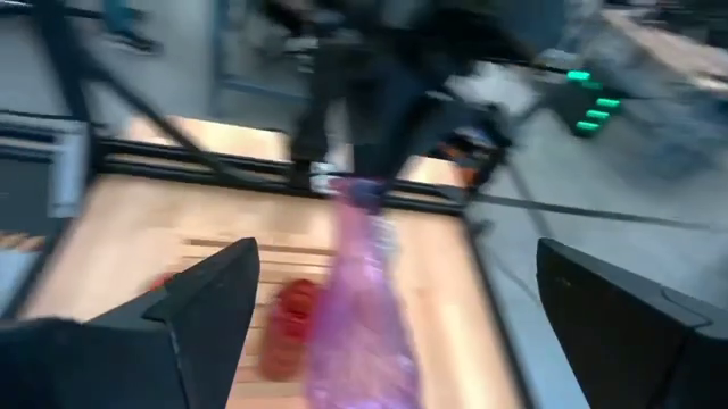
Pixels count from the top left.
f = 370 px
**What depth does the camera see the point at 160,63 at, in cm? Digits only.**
222.0

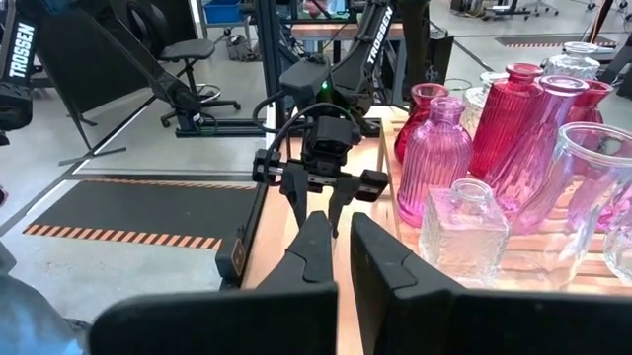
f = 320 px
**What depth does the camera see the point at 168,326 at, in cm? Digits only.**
3.6

